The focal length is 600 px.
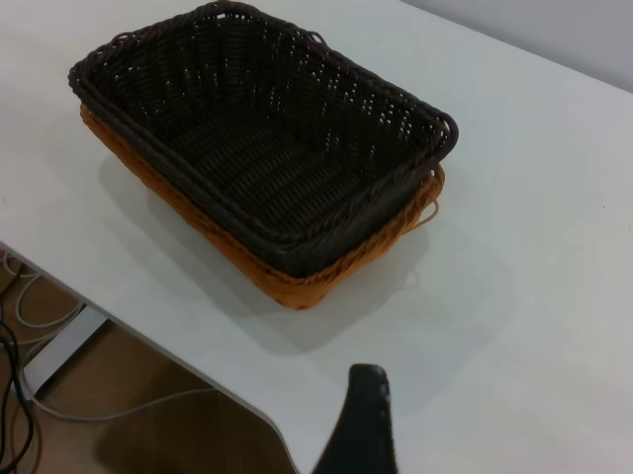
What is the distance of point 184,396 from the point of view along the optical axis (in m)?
1.33

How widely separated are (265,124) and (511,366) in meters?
0.33

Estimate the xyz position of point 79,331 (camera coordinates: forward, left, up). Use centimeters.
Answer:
(139.3, 53.2, -20.5)

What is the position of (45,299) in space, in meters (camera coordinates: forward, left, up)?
(1.455, 0.638, -0.138)

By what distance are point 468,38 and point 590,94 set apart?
6.53 inches

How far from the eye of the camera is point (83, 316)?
1.41 meters

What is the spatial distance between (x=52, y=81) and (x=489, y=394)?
578 millimetres

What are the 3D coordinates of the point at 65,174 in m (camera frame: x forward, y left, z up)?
(0.621, 0.251, 0.070)

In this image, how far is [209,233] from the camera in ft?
1.52

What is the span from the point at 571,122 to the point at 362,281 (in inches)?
12.95

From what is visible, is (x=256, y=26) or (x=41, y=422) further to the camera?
(x=41, y=422)

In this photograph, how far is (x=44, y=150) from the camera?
639 millimetres

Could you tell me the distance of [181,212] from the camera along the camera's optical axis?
0.49 meters

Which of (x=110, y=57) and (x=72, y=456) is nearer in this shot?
(x=110, y=57)

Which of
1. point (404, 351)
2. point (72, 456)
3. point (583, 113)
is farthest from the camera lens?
point (72, 456)

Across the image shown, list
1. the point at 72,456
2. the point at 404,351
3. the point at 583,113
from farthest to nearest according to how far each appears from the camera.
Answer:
the point at 72,456, the point at 583,113, the point at 404,351

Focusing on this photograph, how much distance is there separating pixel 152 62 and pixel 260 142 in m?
0.13

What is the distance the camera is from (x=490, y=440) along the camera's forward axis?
476mm

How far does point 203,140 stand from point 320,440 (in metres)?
0.32

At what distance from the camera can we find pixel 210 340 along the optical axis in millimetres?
519

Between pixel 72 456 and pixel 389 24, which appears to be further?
pixel 72 456

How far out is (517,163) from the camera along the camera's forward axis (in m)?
0.65

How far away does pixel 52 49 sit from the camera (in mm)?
731
